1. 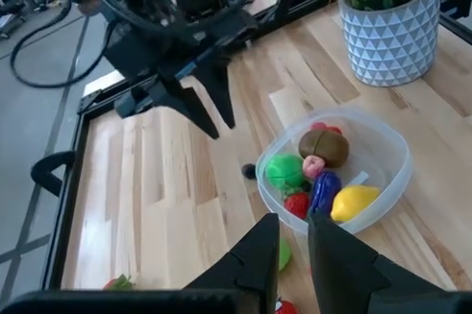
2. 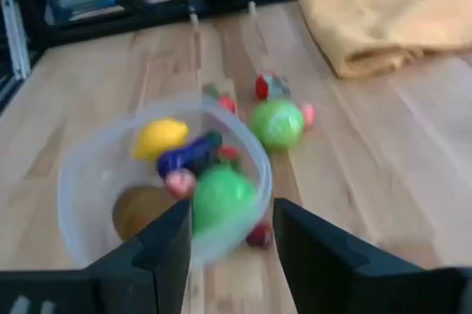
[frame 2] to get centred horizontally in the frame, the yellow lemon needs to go right.
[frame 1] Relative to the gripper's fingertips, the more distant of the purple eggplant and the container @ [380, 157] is the container.
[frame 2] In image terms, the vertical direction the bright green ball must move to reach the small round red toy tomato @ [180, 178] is down.
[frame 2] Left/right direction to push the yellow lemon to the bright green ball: right.
